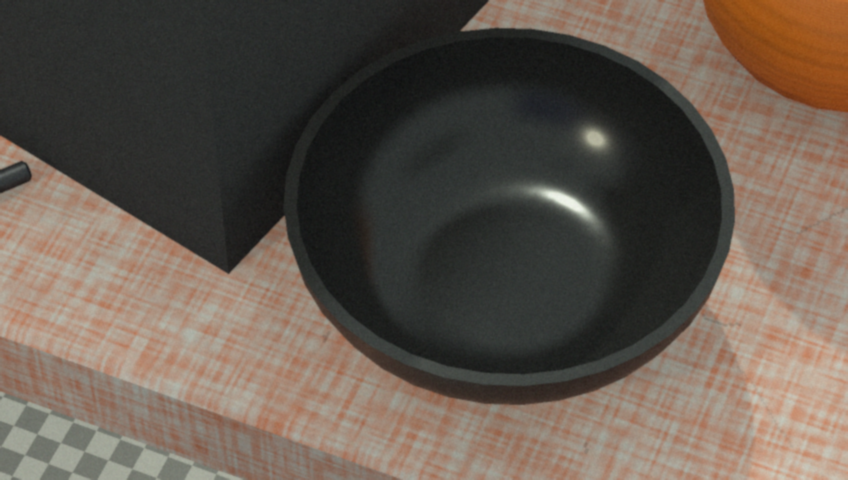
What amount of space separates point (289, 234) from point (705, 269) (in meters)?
0.095

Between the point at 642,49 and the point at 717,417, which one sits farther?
the point at 642,49

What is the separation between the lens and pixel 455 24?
0.680m

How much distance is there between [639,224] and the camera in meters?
0.637

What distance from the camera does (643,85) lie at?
2.074 ft

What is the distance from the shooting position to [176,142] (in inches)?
23.98

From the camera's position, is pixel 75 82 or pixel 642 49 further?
pixel 642 49

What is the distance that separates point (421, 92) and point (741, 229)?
0.085 meters

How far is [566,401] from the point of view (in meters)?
0.616

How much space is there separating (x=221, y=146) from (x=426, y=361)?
0.228ft

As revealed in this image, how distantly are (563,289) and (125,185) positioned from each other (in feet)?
0.356

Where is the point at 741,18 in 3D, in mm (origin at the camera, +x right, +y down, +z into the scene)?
(76, -53, 634)

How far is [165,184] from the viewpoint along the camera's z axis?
627 mm

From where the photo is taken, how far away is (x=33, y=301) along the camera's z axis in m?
0.634

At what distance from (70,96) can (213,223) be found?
4.5cm

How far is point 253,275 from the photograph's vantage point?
0.638 metres

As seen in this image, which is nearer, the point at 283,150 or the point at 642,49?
the point at 283,150

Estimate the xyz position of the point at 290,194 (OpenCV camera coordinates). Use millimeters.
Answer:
(-31, -10, 610)

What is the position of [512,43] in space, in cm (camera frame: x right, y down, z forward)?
(2.1, -4.7, 63.9)

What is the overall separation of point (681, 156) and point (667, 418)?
0.063 metres

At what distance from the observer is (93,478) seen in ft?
5.463
